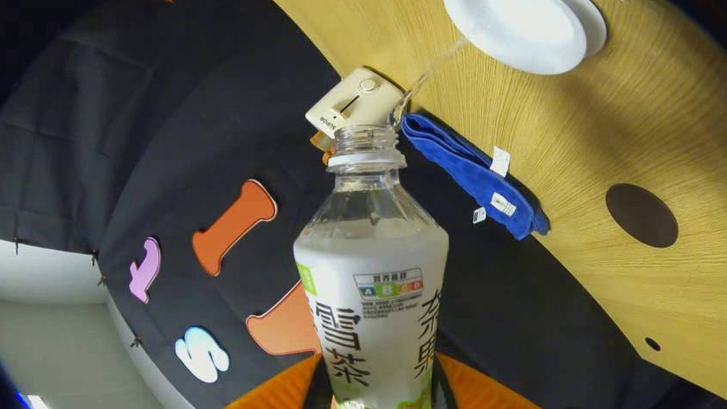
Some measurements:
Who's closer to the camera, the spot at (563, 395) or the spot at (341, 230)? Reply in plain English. Of the spot at (563, 395) and the spot at (341, 230), the camera is closer to the spot at (341, 230).
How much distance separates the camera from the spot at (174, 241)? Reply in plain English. The depth of the spot at (174, 241) is 676 millimeters.
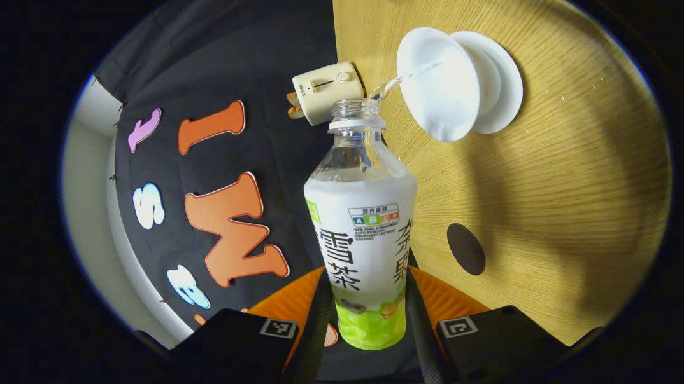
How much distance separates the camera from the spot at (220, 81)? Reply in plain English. The depth of the spot at (220, 81) is 481 millimeters.
